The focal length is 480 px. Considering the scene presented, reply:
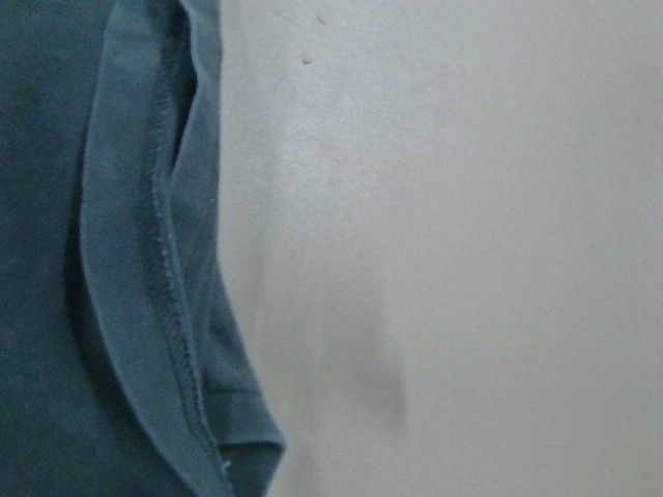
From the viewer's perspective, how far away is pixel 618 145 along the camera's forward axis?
0.846ft

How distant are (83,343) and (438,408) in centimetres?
13.2

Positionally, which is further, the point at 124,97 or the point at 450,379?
the point at 450,379

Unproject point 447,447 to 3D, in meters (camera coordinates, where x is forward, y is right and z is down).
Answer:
(0.190, 0.045, 0.080)

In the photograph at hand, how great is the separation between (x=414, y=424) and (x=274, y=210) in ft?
0.324

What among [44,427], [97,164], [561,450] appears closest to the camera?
[44,427]

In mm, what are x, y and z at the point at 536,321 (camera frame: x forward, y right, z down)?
(217, 92, 34)

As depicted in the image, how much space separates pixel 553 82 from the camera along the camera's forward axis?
0.247 metres

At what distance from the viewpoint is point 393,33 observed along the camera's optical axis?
21.3cm

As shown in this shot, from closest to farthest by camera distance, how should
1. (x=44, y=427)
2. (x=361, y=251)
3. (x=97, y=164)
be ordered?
(x=44, y=427) < (x=97, y=164) < (x=361, y=251)

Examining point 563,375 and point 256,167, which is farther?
point 563,375

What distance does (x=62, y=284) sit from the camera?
152 mm

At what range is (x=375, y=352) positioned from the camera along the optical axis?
0.185 meters

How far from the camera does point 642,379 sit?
0.237 m

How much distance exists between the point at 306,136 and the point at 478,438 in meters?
0.141

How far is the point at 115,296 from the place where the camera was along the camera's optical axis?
153 millimetres

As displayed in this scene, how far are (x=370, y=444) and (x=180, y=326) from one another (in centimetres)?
8.2

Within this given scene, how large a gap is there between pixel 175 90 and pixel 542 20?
19.6 centimetres

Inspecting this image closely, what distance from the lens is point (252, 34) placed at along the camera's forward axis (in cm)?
18.7

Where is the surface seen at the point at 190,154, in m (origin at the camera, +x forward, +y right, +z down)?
(0.166, -0.049, -0.032)

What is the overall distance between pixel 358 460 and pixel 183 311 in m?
0.084

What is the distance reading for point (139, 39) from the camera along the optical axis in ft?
0.550

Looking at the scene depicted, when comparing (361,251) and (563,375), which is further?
(563,375)
